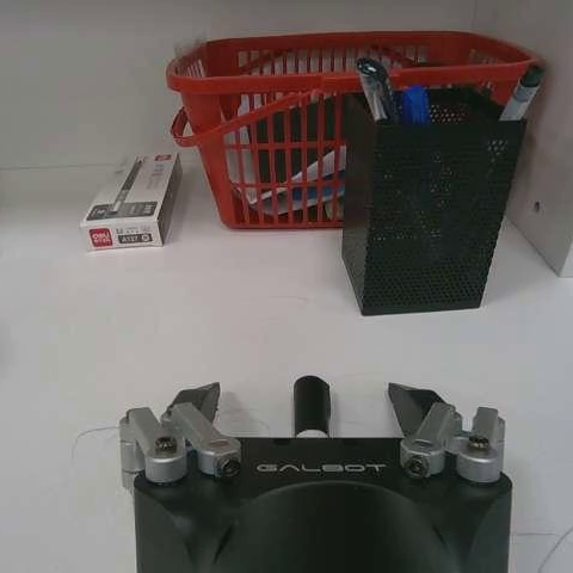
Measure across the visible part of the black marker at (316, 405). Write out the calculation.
Real size ≈ 1.6 cm
Edge pixels: (294, 405), (331, 405)
Size in the image = 331 − 294 = 37 px
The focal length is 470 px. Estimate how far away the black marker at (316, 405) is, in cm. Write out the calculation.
Depth = focal length × real size ÷ size in the image = 470 × 1.6 ÷ 37 = 20.3 cm
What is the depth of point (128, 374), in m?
0.245
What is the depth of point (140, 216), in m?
0.344
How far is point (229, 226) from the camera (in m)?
0.364
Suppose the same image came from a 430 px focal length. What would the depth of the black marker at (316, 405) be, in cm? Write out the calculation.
Depth = focal length × real size ÷ size in the image = 430 × 1.6 ÷ 37 = 18.6 cm
